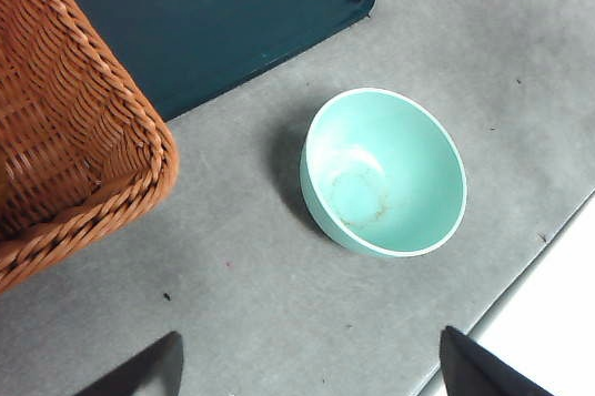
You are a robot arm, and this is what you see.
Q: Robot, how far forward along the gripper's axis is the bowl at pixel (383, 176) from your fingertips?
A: 26.9 cm
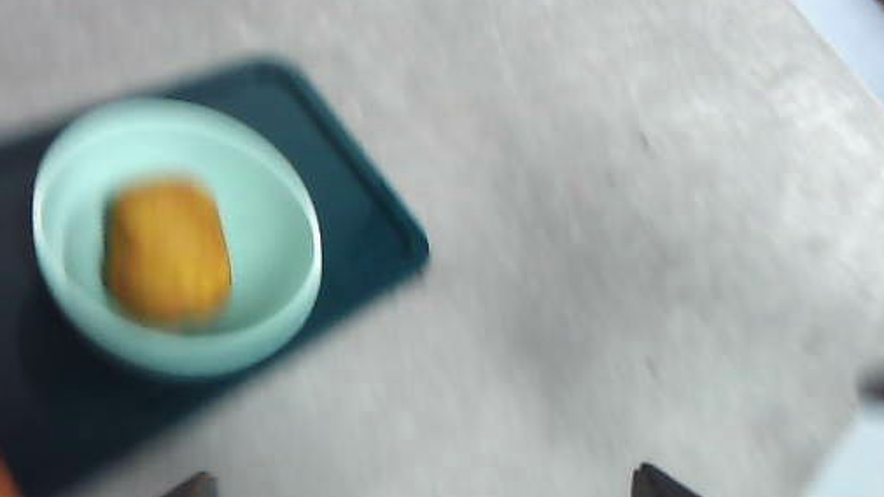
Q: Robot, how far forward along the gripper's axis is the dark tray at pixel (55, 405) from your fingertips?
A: 20.3 cm
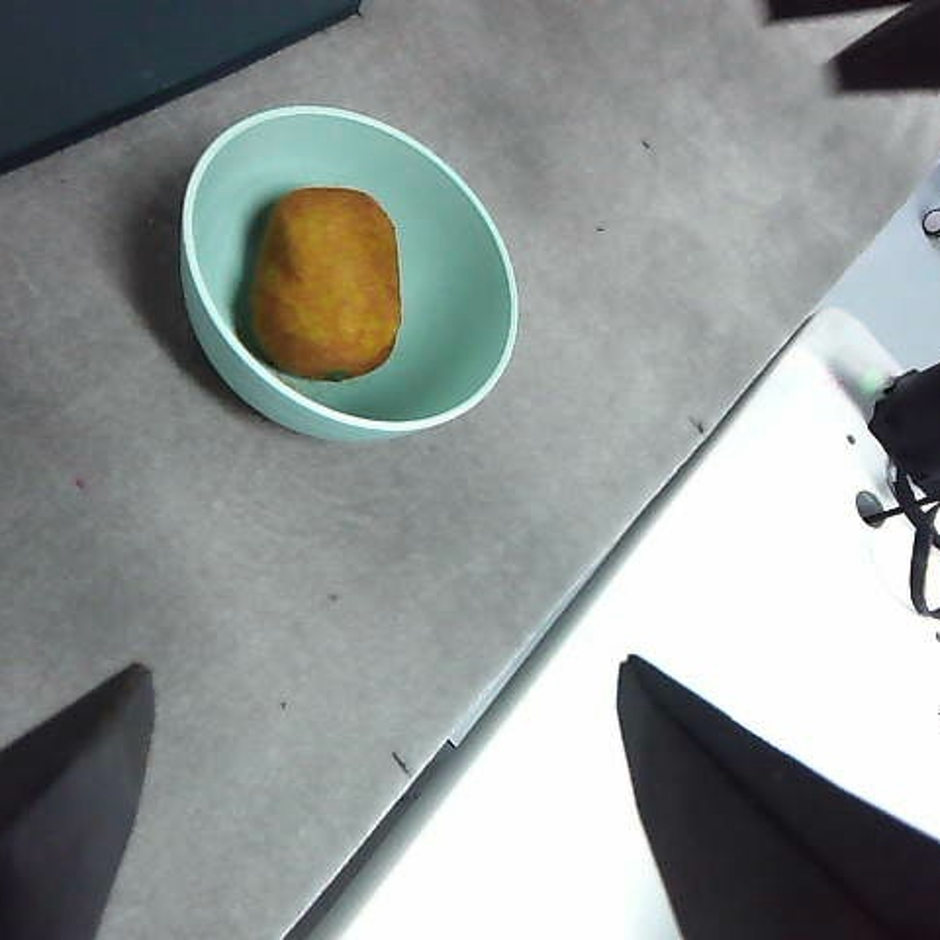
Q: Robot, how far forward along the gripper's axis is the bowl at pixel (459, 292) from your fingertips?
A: 23.6 cm
